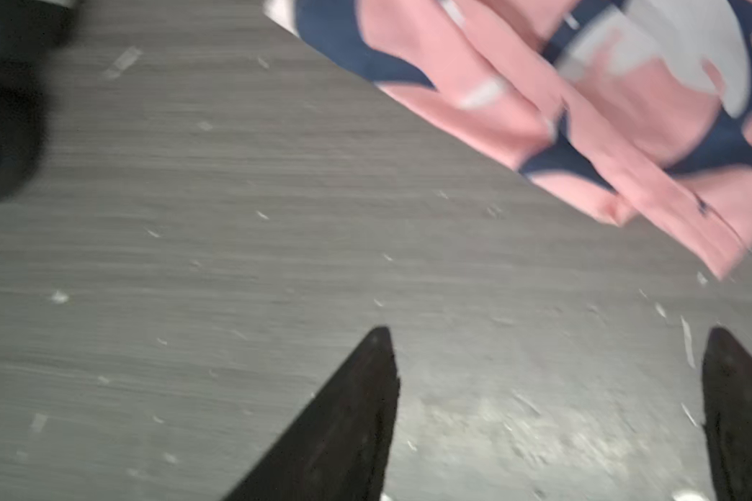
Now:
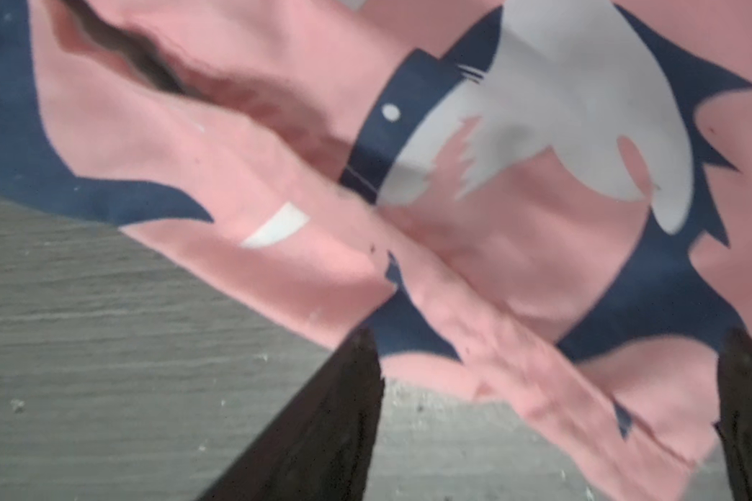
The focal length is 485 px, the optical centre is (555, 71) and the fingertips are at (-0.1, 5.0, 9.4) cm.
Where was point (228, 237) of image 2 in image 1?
[446, 99]
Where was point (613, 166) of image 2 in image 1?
[698, 73]
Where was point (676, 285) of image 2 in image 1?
[734, 146]
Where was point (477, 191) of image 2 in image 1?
[615, 79]
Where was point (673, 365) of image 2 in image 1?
[734, 179]
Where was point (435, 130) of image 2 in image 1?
[594, 39]
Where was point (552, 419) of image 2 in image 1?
[656, 205]
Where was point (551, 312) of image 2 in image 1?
[657, 152]
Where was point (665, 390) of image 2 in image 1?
[728, 192]
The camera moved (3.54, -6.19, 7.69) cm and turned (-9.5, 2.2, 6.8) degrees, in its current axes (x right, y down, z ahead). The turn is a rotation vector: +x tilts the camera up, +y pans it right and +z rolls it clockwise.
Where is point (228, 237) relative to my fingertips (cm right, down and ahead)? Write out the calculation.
In image 1: (446, 99)
Lens distortion: small
With the camera's turn undone = (446, 99) rotated by (9.5, -2.2, -6.8) degrees = (425, 32)
Disparity in y = 32 - 237 = -205 px
Pixels from centre = 32 - 71 = -39 px
Depth = (focal length * move down - pixels from centre * move ahead) / disparity = (485 * (-6.19) - (-39) * 7.69) / (-205) = (-3002.15 - (-299.91)) / (-205) = -2702.24 / (-205) = 13.2 cm
Right of the camera: about -8.9 cm
Down from the camera: about 4.2 cm
Offset = (right, down, depth) - fingertips = (-8.9, 4.2, 13.2) - (-0.1, 5.0, 9.4) = (-8.8, -0.8, 3.8) cm
Between the fingers? no
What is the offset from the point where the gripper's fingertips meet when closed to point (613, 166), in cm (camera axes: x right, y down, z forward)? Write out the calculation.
In image 1: (698, 73)
Lens distortion: small
With the camera's turn undone = (698, 73) rotated by (9.5, -2.2, -6.8) degrees = (675, -24)
Disparity in y = -24 - 166 = -190 px
Pixels from centre = -24 - 71 = -95 px
Depth = (focal length * move down - pixels from centre * move ahead) / disparity = (485 * (-6.19) - (-95) * 7.69) / (-190) = (-3002.15 - (-730.55)) / (-190) = -2271.6 / (-190) = 12.0 cm
Right of the camera = (x - centre x) * depth / focal length = (613 - 555) * 12.0 / 485 = 1.4 cm
Down from the camera = (y - centre y) * depth / focal length = (166 - 71) * 12.0 / 485 = 2.4 cm
Offset = (right, down, depth) - fingertips = (1.4, 2.4, 12.0) - (-0.1, 5.0, 9.4) = (1.5, -2.6, 2.6) cm
Between the fingers? no
